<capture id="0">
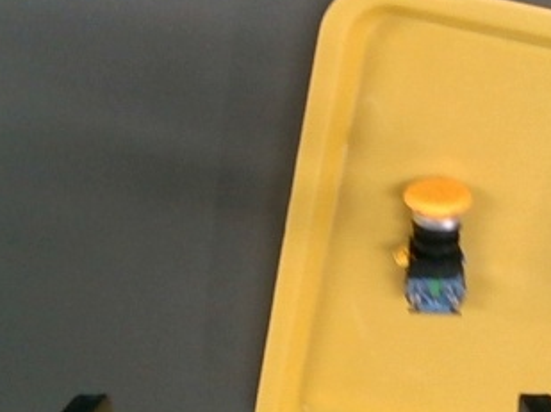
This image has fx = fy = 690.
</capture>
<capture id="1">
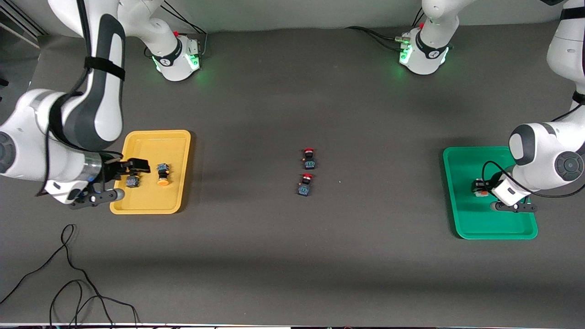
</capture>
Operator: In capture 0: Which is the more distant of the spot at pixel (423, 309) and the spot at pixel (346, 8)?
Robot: I'd go with the spot at pixel (423, 309).
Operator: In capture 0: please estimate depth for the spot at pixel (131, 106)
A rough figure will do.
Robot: Approximately 17 inches.
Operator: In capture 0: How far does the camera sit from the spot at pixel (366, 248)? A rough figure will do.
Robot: Roughly 17 inches.
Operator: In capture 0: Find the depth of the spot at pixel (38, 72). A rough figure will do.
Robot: I'd say 17 inches.
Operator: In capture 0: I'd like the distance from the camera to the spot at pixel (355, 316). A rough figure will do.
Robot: Somewhere near 18 inches.
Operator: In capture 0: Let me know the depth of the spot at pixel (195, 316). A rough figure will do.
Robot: Approximately 19 inches.
